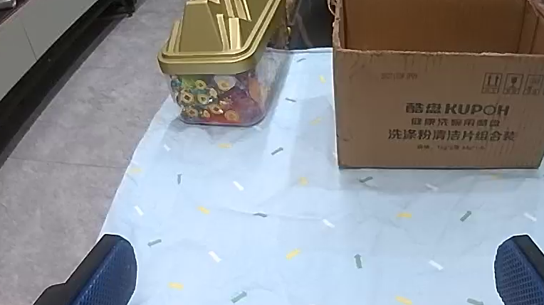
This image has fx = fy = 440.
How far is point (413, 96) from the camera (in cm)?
40.3
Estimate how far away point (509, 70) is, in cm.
37.1
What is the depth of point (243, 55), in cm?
48.6
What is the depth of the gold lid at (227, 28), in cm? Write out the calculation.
Real size ≈ 10.4 cm
Edges: (184, 8), (264, 45)
Apparent size = √((264 - 184)² + (45 - 8)²) = 88 px
Distance from the camera = focal length · real size / apparent size = 440 · 10.4 / 88 = 52.0 cm
